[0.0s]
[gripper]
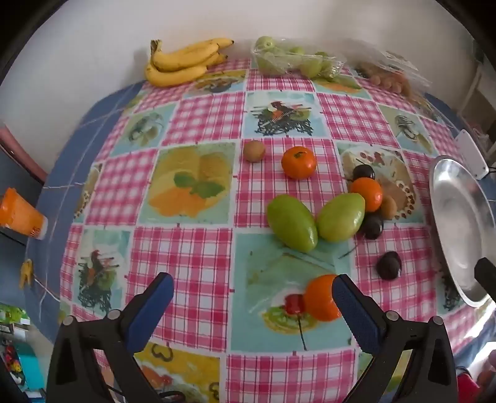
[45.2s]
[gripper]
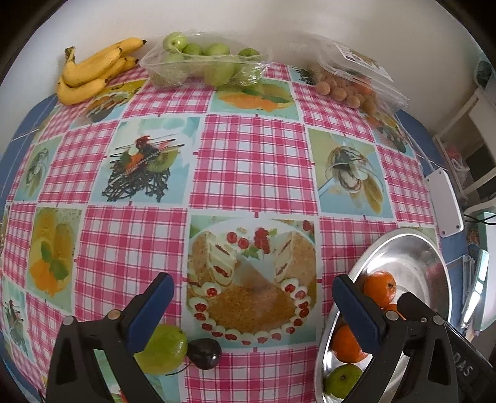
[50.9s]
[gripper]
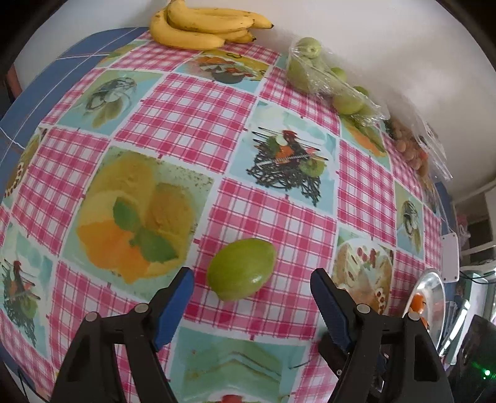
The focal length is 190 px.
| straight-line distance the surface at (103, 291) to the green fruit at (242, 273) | 117 mm. |
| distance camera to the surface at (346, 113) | 246 mm. |
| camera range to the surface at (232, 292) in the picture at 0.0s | 168 mm. |
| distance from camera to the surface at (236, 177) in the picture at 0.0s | 217 mm. |
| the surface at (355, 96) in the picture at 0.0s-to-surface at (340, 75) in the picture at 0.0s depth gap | 45 mm. |
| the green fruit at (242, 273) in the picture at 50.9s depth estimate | 104 mm. |
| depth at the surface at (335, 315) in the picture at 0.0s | 126 mm. |
